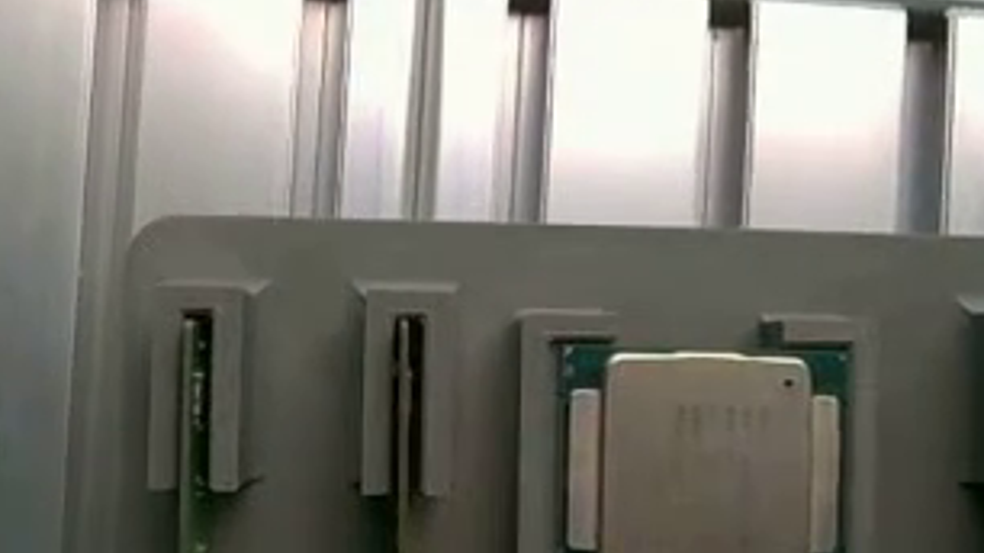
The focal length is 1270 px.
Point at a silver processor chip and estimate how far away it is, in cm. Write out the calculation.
Position in the image: (709, 432)
Endpoints: (603, 472), (809, 478)
Size in the image = sqrt((809 - 603)**2 + (478 - 472)**2) = 206 px
Real size ~ 3.7 cm
Depth = focal length * real size / size in the image = 1270 * 3.7 / 206 = 22.8 cm
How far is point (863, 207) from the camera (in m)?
0.249
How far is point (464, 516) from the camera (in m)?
0.237
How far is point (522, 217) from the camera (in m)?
0.249
